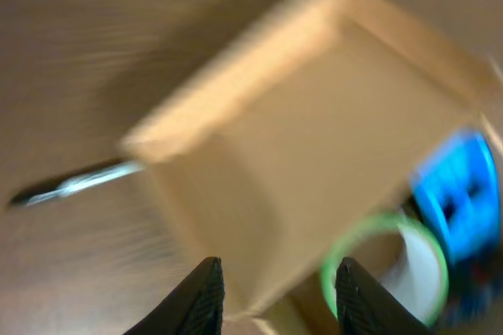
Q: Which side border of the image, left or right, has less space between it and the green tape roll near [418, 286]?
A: Right
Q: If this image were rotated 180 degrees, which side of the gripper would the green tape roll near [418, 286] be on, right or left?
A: Left
